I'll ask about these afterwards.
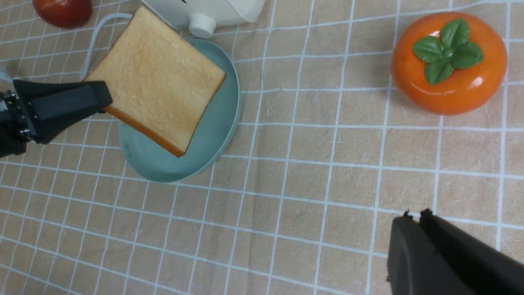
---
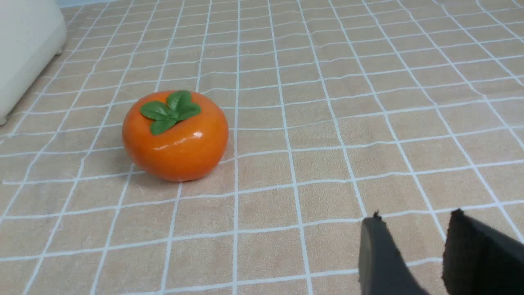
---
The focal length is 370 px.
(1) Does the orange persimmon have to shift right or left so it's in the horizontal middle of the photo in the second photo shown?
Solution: right
